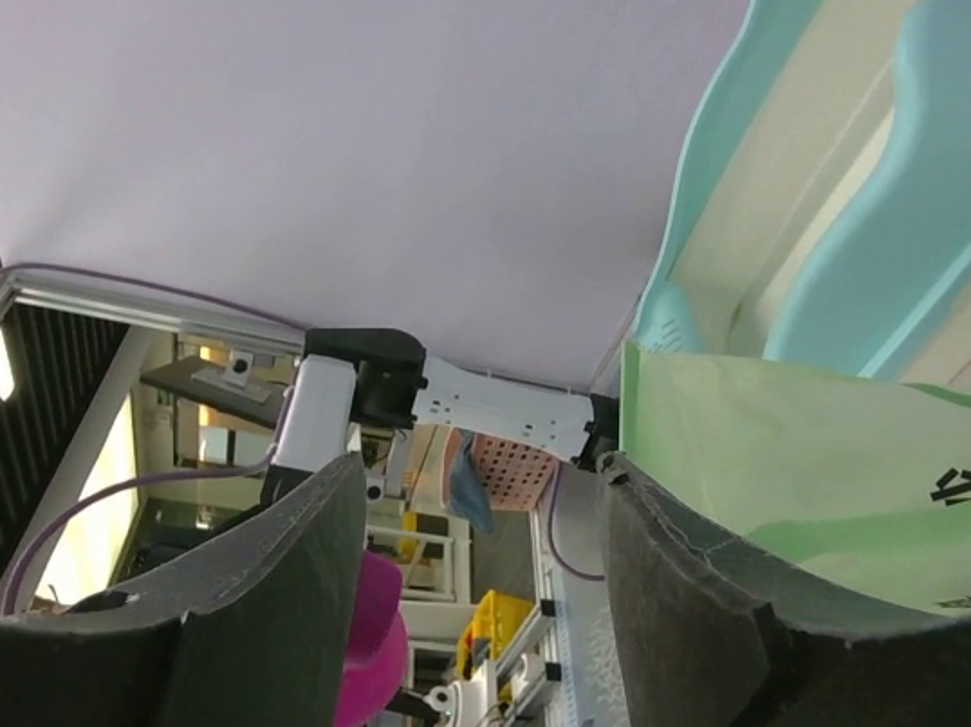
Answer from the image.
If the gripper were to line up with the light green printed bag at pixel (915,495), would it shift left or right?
right
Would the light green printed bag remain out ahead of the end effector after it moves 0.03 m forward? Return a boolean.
true
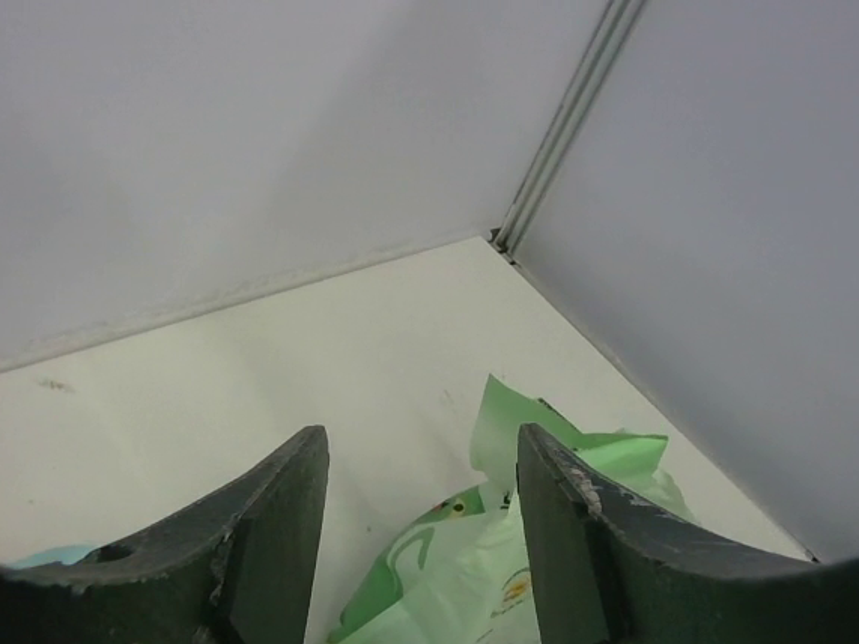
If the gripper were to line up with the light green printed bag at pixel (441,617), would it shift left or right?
right
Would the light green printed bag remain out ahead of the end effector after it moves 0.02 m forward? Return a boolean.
true
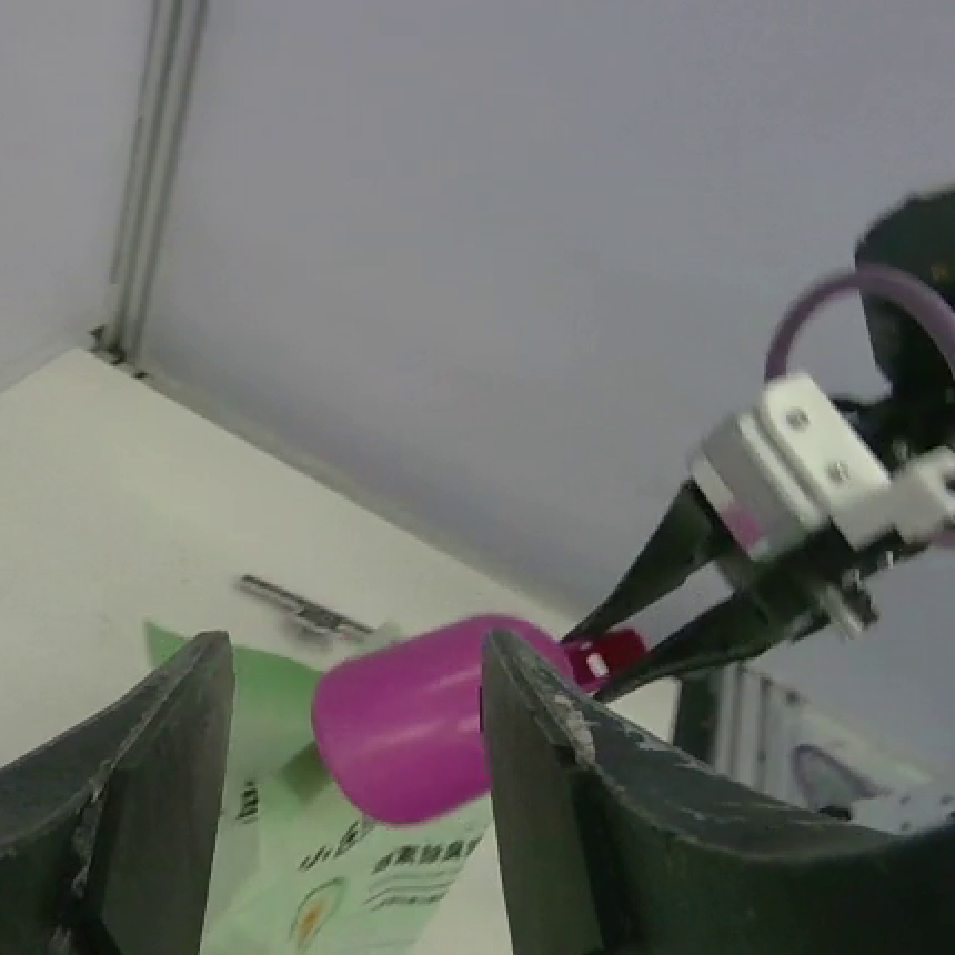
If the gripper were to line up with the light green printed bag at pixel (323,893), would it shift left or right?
left
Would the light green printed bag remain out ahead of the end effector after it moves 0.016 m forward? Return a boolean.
true
